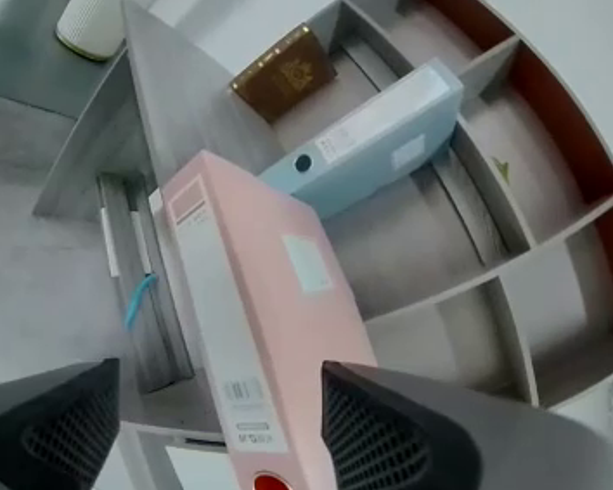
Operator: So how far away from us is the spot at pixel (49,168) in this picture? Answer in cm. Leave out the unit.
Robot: 60.9
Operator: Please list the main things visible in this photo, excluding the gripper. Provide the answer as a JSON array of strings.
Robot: ["pink file box", "light blue file box", "brown book-like item with gold markings", "grey shelving unit with compartments", "grey surface with a slot", "blue cord-like strip", "white ribbed cylindrical object"]
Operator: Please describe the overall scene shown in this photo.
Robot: The tilted view shows a grey shelving unit with several compartments beside a grey surface that has a slot in it. A pink file box stands between two dark gripper fingers, with a light blue file box and a brown book-like item with gold markings beyond it. A white ribbed cylindrical object is partly visible in the upper left corner.
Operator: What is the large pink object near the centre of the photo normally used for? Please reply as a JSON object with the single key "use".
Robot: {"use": "storing and organising papers or documents"}
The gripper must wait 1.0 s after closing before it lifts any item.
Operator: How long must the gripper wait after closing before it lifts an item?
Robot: The gripper must wait 1.0 s after closing before it lifts an item.
